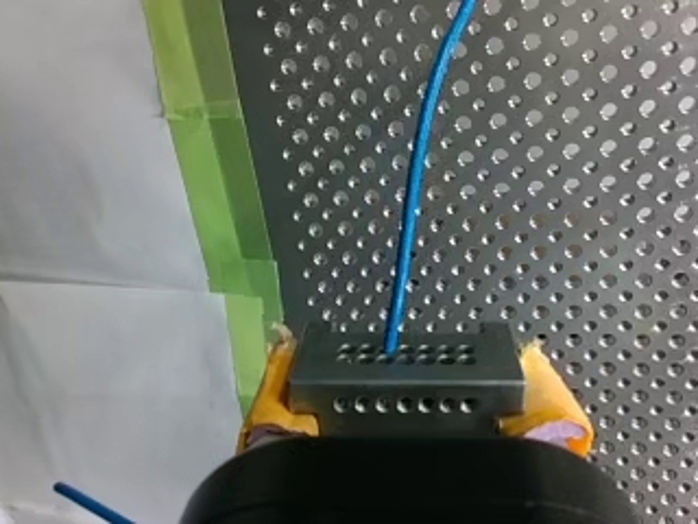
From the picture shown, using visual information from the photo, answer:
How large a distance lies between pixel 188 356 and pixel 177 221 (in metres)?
0.107

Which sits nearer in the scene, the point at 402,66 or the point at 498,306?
the point at 402,66

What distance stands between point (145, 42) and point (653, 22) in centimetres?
29.0

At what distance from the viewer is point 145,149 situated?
0.438 m

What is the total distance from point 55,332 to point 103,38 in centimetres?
23.3

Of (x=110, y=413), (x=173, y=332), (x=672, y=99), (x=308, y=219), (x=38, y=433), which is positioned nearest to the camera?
(x=672, y=99)

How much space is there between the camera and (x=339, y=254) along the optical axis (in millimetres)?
428

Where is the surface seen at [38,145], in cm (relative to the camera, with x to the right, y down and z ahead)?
(-20.8, -7.8, 46.1)

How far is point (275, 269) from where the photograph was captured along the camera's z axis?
444 millimetres

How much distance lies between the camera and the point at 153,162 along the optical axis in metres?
0.440

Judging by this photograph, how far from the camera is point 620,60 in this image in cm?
34.4

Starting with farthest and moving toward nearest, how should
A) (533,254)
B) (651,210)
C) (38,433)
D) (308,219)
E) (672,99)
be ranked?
(38,433)
(308,219)
(533,254)
(651,210)
(672,99)

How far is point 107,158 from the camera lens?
0.449m

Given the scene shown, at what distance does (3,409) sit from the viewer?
0.588 meters

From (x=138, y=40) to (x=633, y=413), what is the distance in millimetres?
388

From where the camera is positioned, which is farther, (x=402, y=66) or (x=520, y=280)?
(x=520, y=280)

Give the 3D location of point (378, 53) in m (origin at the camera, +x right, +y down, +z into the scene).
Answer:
(0.017, -0.118, 0.377)

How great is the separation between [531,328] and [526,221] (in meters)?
0.072

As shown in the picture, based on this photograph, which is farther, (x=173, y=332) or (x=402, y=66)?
(x=173, y=332)

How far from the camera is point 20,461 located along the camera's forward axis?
24.17 inches

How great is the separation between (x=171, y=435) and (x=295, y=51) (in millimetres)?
319

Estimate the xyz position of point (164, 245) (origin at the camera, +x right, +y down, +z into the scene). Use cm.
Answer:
(-12.6, -1.1, 46.2)

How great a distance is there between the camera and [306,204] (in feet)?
1.384
